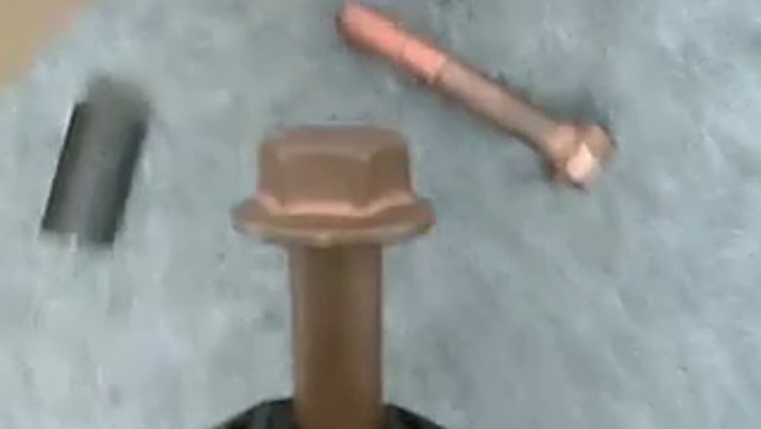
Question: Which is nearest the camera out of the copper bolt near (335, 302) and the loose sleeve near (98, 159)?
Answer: copper bolt

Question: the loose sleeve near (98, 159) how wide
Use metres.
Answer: 0.018

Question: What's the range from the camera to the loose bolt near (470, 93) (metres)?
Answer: 0.259

